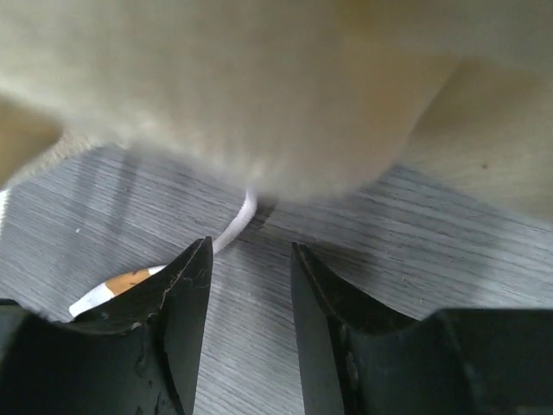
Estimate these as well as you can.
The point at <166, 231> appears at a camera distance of 7.0 inches.
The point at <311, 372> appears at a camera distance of 3.6 inches.
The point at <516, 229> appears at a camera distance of 5.1 inches.
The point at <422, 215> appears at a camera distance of 5.5 inches.
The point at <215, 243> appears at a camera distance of 6.6 inches.
